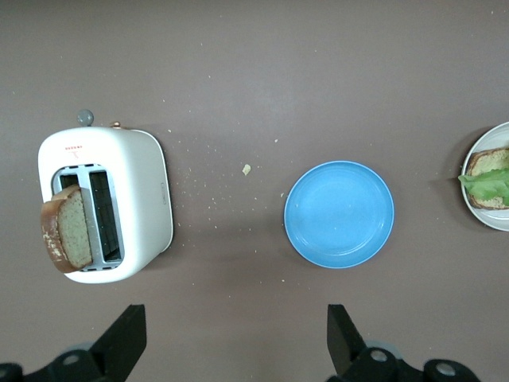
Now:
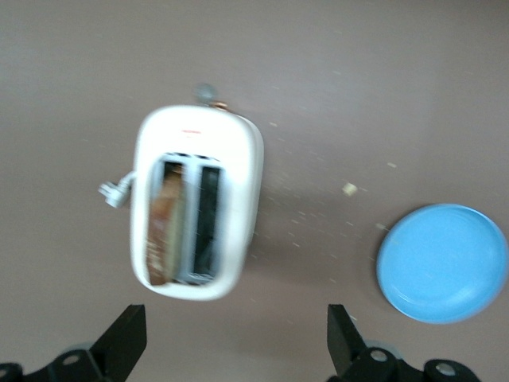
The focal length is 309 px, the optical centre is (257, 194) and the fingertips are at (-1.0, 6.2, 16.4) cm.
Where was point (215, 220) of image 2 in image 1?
[113, 213]
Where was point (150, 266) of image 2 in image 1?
[52, 253]
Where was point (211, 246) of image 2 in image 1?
[116, 234]
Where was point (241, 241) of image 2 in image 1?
[138, 224]
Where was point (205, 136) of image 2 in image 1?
[86, 148]
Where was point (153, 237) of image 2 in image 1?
[48, 231]
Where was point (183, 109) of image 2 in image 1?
[65, 132]
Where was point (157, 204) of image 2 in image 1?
[47, 205]
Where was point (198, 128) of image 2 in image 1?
[79, 143]
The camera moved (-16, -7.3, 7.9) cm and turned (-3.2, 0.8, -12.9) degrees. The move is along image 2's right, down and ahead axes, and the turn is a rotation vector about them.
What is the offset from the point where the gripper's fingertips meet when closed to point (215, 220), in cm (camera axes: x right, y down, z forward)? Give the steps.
Match in image 1: (113, 213)
Lens distortion: small
Without the rotation = (113, 213) rotated by (3.2, -0.8, 12.9) degrees = (109, 163)
Shift in x = 109 - 215 = -106 px
Pixels from centre = 109 - 257 = -148 px
Depth = (focal length × move right - pixels from centre × move ahead) / shift = (309 × (-16) - (-148) × 7.9) / (-106) = (-4944 - (-1169.2)) / (-106) = -3774.8 / (-106) = 35.6 cm
Right of the camera = (x - centre x) × depth / focal length = (215 - 257) × 35.6 / 309 = -4.8 cm
Down from the camera = (y - centre y) × depth / focal length = (220 - 194) × 35.6 / 309 = 3.0 cm
Offset = (right, down, depth) - fingertips = (-4.8, 3.0, 35.6) - (-1.0, 6.2, 16.4) = (-3.8, -3.2, 19.2) cm
Between the fingers? no
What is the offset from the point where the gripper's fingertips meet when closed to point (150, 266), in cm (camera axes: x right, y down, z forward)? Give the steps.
Match in image 1: (52, 253)
Lens distortion: small
Without the rotation = (52, 253) rotated by (3.2, -0.8, 12.9) degrees = (41, 188)
Shift in x = 41 - 150 = -109 px
Pixels from centre = 41 - 257 = -216 px
Depth = (focal length × move right - pixels from centre × move ahead) / shift = (309 × (-16) - (-216) × 7.9) / (-109) = (-4944 - (-1706.4)) / (-109) = -3237.6 / (-109) = 29.7 cm
Right of the camera = (x - centre x) × depth / focal length = (150 - 257) × 29.7 / 309 = -10.3 cm
Down from the camera = (y - centre y) × depth / focal length = (266 - 194) × 29.7 / 309 = 6.9 cm
Offset = (right, down, depth) - fingertips = (-10.3, 6.9, 29.7) - (-1.0, 6.2, 16.4) = (-9.3, 0.7, 13.3) cm
Between the fingers? no
